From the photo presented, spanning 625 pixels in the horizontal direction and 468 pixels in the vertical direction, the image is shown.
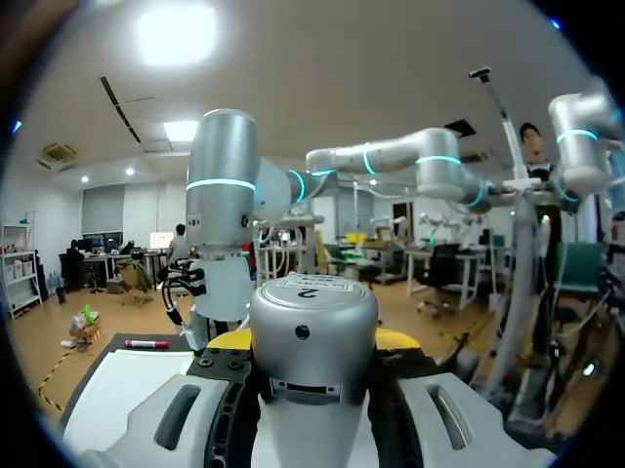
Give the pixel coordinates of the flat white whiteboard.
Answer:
(128, 391)

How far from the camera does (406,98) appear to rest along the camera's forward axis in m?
1.86

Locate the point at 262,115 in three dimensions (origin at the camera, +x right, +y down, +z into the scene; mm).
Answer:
(-735, -1674, 2311)

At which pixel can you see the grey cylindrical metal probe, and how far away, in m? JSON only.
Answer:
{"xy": [312, 332], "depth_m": 0.062}

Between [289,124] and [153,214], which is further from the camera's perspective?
[153,214]

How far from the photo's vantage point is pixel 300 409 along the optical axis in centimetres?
6.2

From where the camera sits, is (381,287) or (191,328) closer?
(191,328)

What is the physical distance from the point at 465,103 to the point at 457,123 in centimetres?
54.7

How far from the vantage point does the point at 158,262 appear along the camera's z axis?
11.060ft

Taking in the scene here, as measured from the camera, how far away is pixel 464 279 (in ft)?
7.22

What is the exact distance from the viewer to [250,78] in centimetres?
154.2

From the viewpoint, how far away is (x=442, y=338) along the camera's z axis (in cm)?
159.2

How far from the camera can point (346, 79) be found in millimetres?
1645

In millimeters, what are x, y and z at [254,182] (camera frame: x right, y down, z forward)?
(-88, -82, 271)

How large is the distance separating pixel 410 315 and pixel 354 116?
2716 mm

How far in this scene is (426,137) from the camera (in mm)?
412

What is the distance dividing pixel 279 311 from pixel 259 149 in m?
3.87

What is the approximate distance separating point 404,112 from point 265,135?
2.10 m

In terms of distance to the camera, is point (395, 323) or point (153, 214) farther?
point (153, 214)
